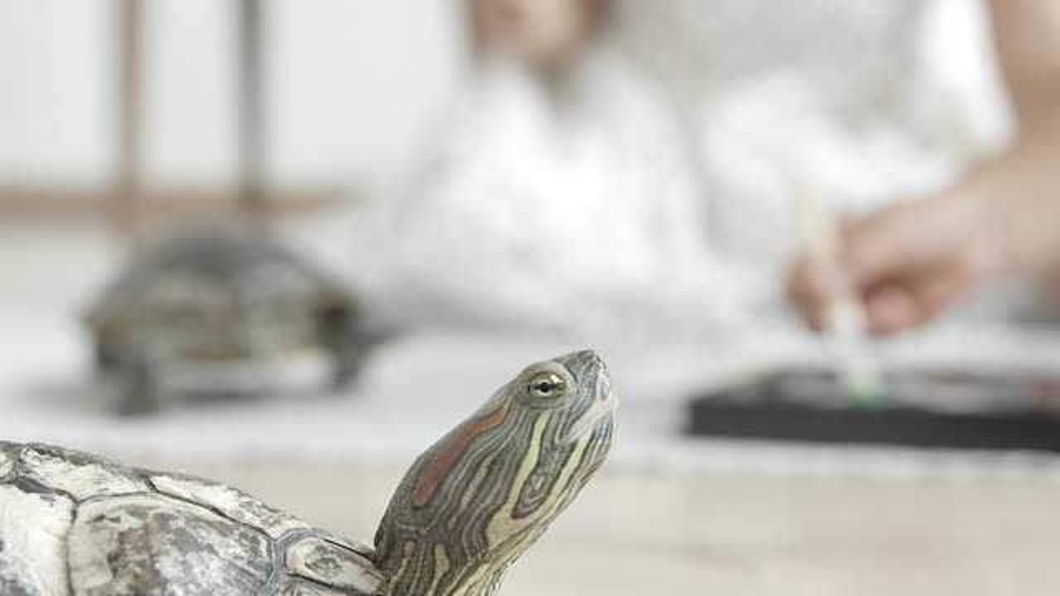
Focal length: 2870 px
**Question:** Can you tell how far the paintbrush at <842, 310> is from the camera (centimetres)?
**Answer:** Roughly 167.2 centimetres from the viewpoint.

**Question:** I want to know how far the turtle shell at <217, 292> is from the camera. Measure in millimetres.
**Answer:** I'd estimate 1649 millimetres.

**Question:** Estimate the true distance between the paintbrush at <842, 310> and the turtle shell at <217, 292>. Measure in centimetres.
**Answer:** Somewhere around 36.3 centimetres.

